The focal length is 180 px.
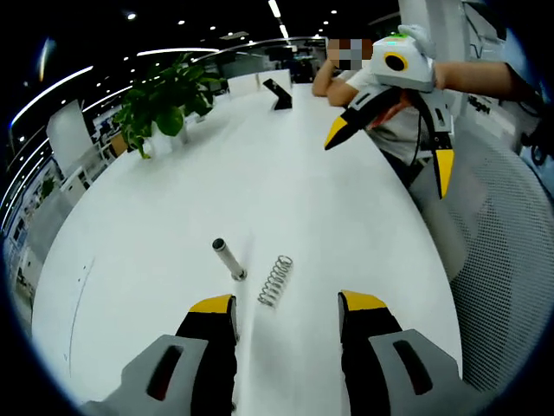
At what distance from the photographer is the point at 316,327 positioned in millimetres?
139

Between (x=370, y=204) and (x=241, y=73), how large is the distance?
5.791 metres

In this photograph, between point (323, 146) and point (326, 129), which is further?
point (326, 129)

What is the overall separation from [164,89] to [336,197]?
1.572 feet

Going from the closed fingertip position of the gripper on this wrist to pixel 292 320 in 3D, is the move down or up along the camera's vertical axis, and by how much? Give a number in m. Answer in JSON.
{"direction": "down", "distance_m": 0.041}

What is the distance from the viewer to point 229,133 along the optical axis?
0.507m

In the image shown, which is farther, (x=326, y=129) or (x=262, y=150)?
(x=326, y=129)

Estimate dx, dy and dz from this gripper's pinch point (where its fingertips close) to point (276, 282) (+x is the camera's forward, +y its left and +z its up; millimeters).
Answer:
(61, 11, -14)

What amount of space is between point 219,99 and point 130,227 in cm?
136.0

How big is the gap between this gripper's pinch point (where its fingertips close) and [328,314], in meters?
0.061

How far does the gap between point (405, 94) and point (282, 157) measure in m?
0.253

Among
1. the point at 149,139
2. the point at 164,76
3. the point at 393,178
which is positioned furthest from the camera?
the point at 149,139

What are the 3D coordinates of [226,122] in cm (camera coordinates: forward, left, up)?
(60.8, 21.7, 33.0)

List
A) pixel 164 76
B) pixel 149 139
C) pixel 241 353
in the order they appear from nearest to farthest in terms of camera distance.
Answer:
pixel 241 353 < pixel 164 76 < pixel 149 139

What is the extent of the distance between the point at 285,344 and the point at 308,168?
0.269 meters

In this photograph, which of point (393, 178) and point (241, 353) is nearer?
point (241, 353)

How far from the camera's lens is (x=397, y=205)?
230mm

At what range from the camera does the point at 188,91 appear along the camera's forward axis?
14.80 inches

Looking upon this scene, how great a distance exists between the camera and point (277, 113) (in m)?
0.601

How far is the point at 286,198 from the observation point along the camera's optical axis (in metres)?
0.264

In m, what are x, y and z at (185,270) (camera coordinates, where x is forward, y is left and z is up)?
(0.193, 0.120, -0.073)

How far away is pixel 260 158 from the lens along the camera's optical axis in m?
0.361

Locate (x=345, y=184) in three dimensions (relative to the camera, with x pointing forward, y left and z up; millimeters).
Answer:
(274, -96, 42)

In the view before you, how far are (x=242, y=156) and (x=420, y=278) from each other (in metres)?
0.382

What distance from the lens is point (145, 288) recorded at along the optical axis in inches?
6.85

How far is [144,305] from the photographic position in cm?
15.6

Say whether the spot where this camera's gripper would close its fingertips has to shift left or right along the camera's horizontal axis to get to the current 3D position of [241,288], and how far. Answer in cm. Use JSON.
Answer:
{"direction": "left", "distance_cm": 4.7}
